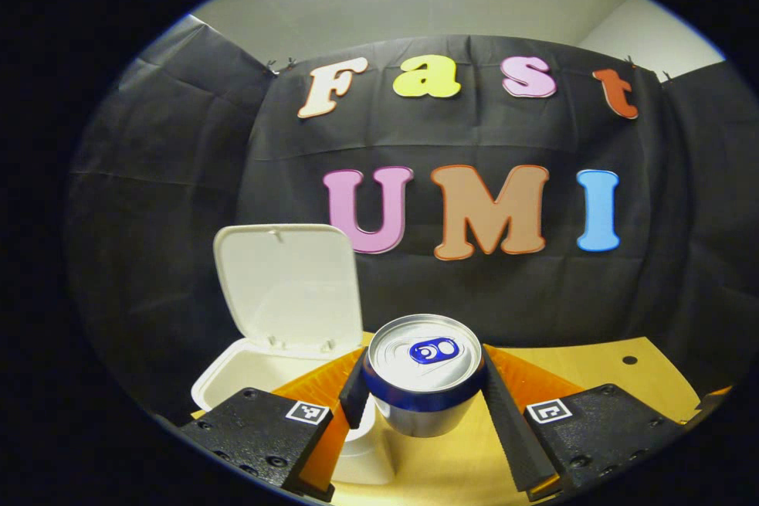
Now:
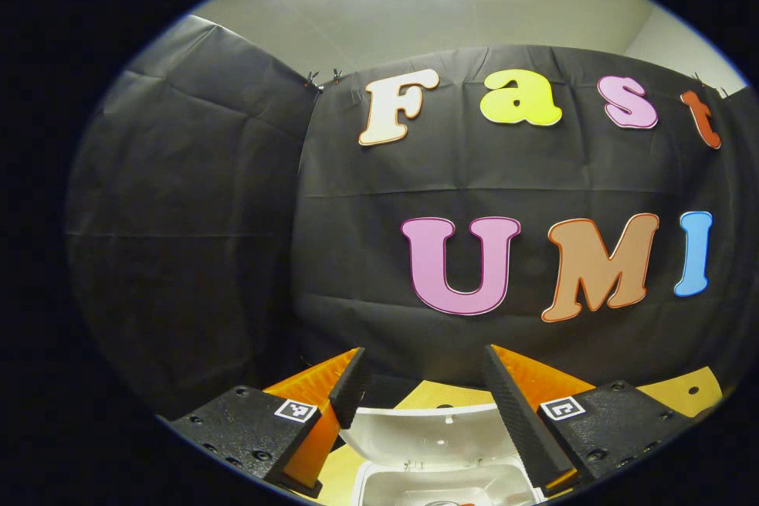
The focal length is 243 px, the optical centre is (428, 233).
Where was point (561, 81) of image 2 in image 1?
[468, 62]
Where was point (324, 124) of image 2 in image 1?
[275, 102]
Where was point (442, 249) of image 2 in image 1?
[353, 196]
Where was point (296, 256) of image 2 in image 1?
[241, 210]
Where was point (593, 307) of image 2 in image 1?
[486, 249]
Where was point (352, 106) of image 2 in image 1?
[297, 88]
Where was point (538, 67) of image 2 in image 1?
[451, 52]
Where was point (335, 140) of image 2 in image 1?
[281, 115]
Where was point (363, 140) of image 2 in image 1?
[301, 113]
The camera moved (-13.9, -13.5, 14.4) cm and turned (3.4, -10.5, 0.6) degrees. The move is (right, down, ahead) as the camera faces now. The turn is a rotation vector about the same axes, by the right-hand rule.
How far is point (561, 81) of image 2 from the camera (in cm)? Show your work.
In image 1: (468, 62)
Lens distortion: too large to triangulate
Estimated depth ≈ 50.6 cm
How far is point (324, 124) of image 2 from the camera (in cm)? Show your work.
In image 1: (275, 102)
Lens distortion: too large to triangulate
Estimated depth ≈ 75.9 cm
